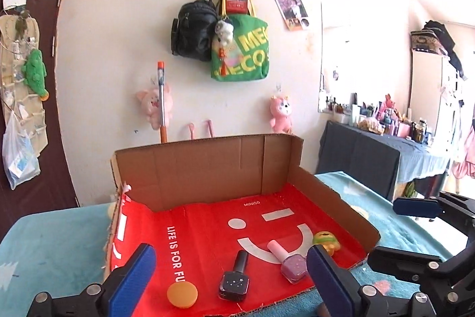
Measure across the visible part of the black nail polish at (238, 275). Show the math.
True size: about 3.2 cm
Edge pixels: (224, 272), (249, 278)
Size in the image = sqrt((249 - 224)^2 + (278 - 272)^2) = 26 px
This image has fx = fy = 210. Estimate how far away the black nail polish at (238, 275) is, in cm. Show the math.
Distance = focal length * true size / size in the image = 210 * 3.2 / 26 = 25.8 cm
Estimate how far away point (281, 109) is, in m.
1.158
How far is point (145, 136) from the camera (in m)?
1.142
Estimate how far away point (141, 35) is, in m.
0.844
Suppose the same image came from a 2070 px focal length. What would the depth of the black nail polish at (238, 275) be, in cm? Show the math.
Distance = focal length * true size / size in the image = 2070 * 3.2 / 26 = 254.8 cm
